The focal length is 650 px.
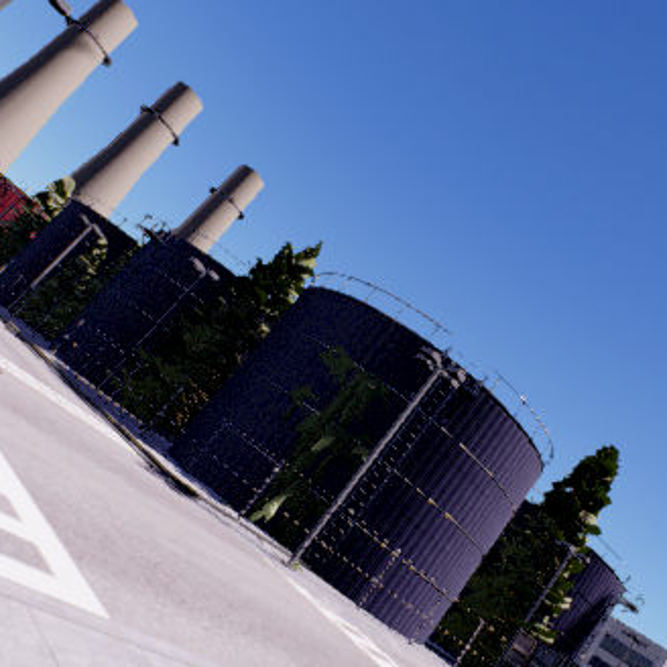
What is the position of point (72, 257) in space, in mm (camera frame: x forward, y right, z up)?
(66022, -23867, 6550)

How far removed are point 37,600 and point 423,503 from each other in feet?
88.0

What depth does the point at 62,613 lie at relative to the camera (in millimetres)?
5878

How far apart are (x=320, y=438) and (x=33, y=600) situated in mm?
25720

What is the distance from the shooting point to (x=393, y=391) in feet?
104

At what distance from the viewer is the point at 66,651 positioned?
5.26 m

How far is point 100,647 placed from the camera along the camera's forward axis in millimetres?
5769

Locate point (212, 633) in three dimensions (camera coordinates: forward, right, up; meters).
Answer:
(9.61, -1.77, -4.54)

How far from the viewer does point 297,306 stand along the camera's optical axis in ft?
125

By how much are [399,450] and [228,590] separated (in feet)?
60.4

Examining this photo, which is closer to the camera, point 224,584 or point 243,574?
point 224,584

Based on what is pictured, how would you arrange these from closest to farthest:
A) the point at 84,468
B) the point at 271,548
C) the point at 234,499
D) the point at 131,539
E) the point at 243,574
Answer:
the point at 131,539
the point at 84,468
the point at 243,574
the point at 271,548
the point at 234,499

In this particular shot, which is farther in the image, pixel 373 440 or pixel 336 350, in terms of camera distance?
pixel 336 350

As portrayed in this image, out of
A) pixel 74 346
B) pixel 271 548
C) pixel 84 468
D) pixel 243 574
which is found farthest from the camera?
pixel 74 346

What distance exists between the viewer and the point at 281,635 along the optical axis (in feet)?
41.8

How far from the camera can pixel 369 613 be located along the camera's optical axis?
2997cm

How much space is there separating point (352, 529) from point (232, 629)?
2005 centimetres

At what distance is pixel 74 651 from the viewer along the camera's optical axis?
5358mm

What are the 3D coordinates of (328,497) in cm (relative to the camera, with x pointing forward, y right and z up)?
(3023, -11, -784)

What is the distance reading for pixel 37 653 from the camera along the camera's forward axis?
4.93 meters

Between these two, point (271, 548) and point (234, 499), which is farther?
point (234, 499)

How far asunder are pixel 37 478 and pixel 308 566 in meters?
20.1

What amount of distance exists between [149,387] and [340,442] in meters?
14.8
